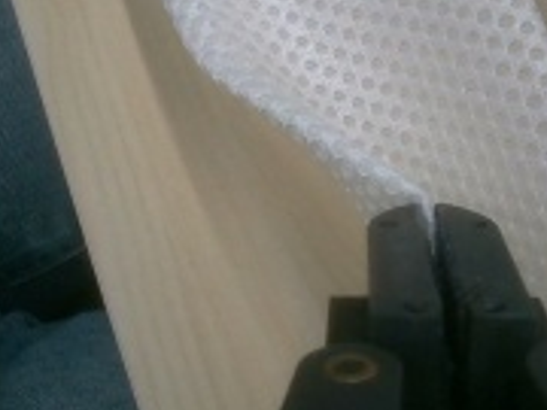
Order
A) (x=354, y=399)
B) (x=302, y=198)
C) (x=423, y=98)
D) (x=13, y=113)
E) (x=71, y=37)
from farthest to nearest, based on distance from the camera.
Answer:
1. (x=13, y=113)
2. (x=71, y=37)
3. (x=302, y=198)
4. (x=423, y=98)
5. (x=354, y=399)

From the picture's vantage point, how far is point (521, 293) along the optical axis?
0.260 feet

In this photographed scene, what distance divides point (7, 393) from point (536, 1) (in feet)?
0.62

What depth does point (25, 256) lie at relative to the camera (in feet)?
0.92

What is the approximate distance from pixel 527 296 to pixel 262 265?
7.3cm

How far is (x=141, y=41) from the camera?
0.17m

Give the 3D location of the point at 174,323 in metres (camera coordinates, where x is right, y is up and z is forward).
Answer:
(-0.021, -0.026, 0.147)

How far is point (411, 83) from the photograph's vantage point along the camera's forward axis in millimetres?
112

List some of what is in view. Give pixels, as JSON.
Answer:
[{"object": "mesh", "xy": [363, 80]}]

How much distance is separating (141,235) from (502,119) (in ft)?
0.28

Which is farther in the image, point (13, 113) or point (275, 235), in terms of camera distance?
point (13, 113)

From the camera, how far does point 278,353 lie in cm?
14.1

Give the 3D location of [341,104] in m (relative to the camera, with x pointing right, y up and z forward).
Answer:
(0.012, 0.018, 0.117)

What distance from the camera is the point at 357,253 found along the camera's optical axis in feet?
0.43

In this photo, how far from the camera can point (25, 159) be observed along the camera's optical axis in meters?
0.27

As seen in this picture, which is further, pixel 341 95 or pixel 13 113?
pixel 13 113

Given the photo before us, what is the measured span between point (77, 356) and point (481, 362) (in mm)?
167

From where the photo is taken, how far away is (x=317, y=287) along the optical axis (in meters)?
0.13
